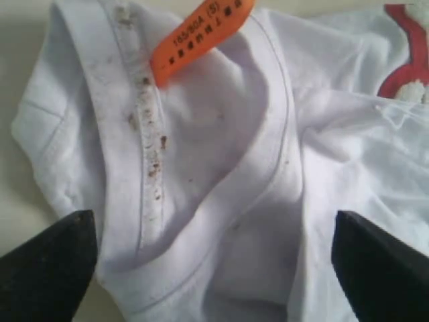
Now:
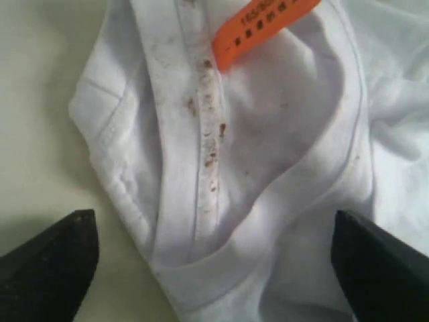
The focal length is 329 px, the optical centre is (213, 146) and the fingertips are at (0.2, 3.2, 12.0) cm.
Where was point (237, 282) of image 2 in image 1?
[181, 283]
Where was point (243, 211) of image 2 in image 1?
[188, 216]
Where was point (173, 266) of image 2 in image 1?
[118, 272]
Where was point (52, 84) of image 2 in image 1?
out of view
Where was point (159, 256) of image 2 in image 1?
[104, 264]
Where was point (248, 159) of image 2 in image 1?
[190, 168]
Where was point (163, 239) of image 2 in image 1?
[109, 247]
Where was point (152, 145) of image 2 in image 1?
[96, 160]
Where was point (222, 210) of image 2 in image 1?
[168, 217]
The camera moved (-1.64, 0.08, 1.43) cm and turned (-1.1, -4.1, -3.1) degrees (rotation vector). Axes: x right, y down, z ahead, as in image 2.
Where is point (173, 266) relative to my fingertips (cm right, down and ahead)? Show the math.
Match in image 1: (118, 272)
Lens distortion: small
With the camera's turn undone = (118, 272) rotated by (1.1, 4.1, 3.1) degrees = (137, 258)
Parallax in x = 137 - 173 = -36 px
Pixels from centre = 137 - 213 = -76 px
Depth = (focal length * move right - pixels from centre * move ahead) / parallax = (329 * (-1.64) - (-76) * 1.43) / (-36) = (-539.56 - (-108.68)) / (-36) = -430.88 / (-36) = 12.0 cm
Right of the camera = (x - centre x) * depth / focal length = (173 - 213) * 12.0 / 329 = -1.5 cm
Down from the camera = (y - centre y) * depth / focal length = (266 - 146) * 12.0 / 329 = 4.4 cm
Offset = (right, down, depth) - fingertips = (-1.5, 4.4, 12.0) - (0.2, 3.2, 12.0) = (-1.7, 1.2, 0.0) cm
Between the fingers? maybe
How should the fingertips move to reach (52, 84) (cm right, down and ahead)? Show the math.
Match in image 1: out of view, so can't triangulate
Depth: about 13.1 cm
Right of the camera = (x - centre x) * depth / focal length = (52 - 213) * 13.1 / 329 = -6.4 cm
Down from the camera = (y - centre y) * depth / focal length = (84 - 146) * 13.1 / 329 = -2.5 cm
Offset = (right, down, depth) - fingertips = (-6.4, -2.5, 13.1) - (0.2, 3.2, 12.0) = (-6.6, -5.7, 1.1) cm
Between the fingers? no
